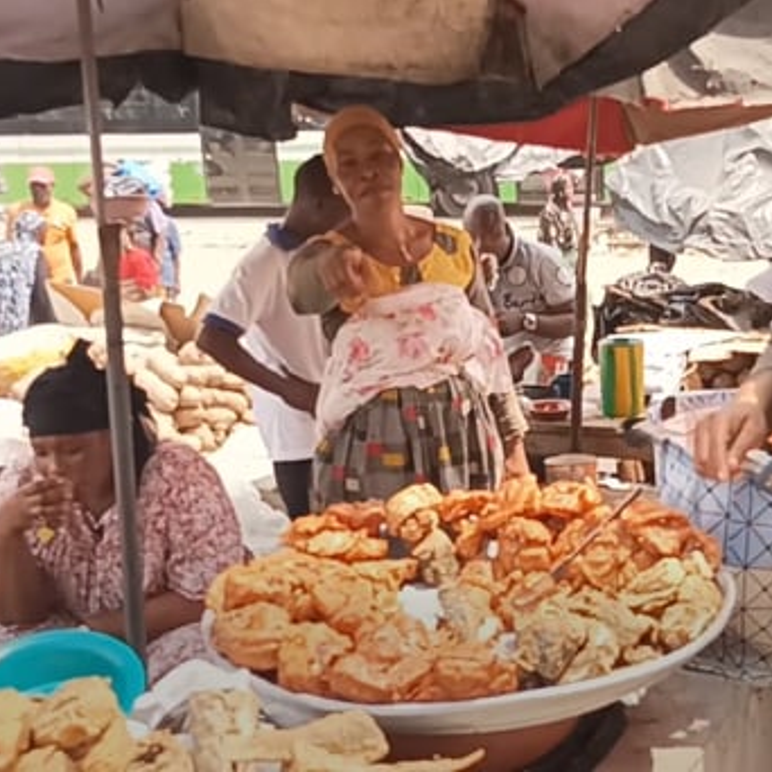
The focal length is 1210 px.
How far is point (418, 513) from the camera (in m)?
1.725
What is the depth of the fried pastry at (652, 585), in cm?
147.4
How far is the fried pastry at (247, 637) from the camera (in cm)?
133.4
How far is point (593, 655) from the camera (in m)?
1.320
